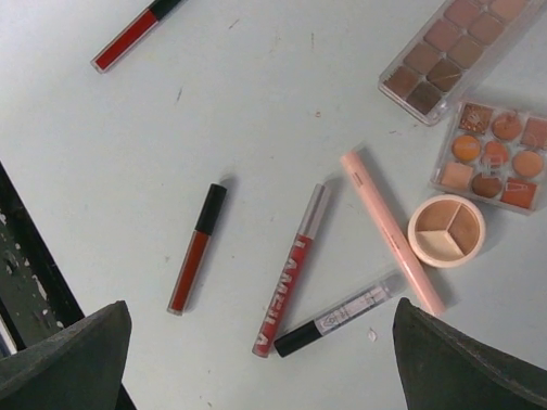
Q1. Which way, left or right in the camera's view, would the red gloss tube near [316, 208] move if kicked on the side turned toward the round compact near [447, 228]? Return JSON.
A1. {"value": "left"}

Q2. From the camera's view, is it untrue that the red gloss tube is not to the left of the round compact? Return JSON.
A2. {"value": "yes"}

